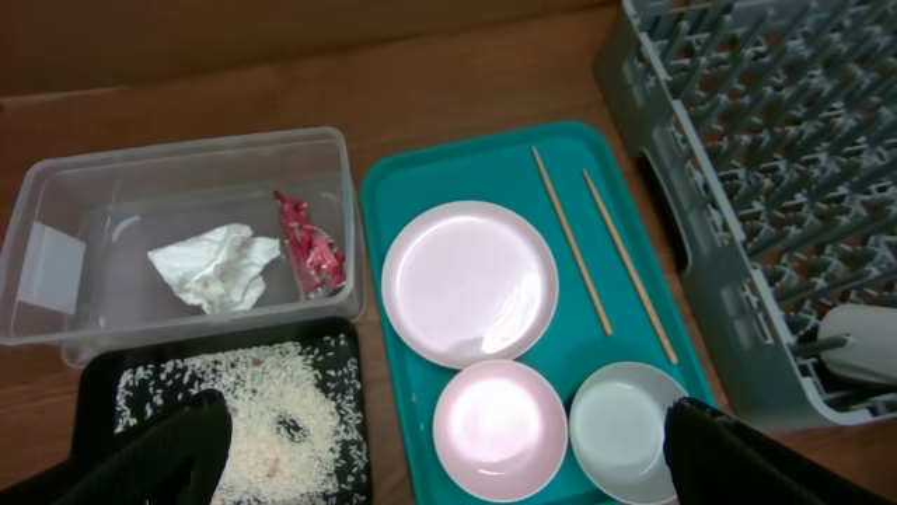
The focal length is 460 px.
Prompt: left or right of the jaws: the white plate @ x=468, y=286
Response: Right

Prompt: For this image, determine the depth of the white napkin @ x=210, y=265. No need to be exact.
Response: 45 cm

Prompt: How far ahead along the tool axis is the white plate @ x=468, y=286 from the TCP? No need to be exact.
Response: 36 cm

Prompt: The white napkin, left or right of the fingertips, and how much? No need to be exact.
Response: 24 cm left

